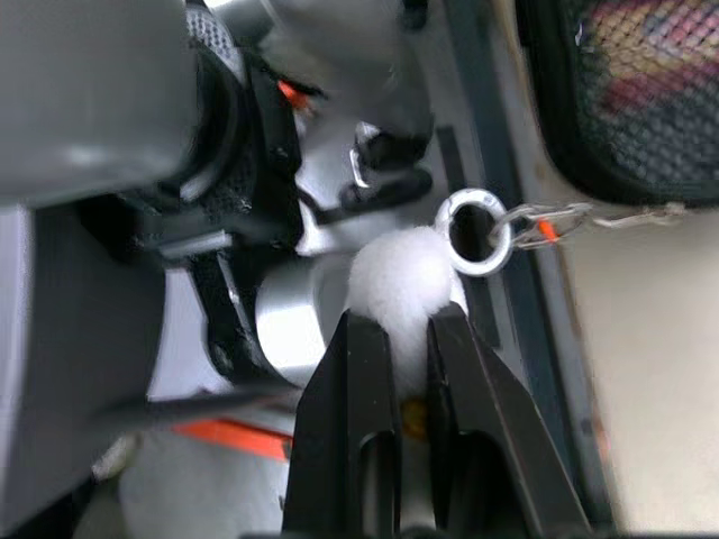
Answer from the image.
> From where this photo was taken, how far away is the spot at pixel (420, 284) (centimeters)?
Maybe 8.2 centimeters.
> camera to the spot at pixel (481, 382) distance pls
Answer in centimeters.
It's 6.7 centimeters away.
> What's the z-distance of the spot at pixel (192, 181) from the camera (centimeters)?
I'd estimate 17.9 centimeters.
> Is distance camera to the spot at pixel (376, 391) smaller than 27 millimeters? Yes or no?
No
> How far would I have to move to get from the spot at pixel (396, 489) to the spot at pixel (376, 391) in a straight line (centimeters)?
approx 1.4 centimeters
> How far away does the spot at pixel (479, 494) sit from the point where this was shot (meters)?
Maybe 0.063 meters.
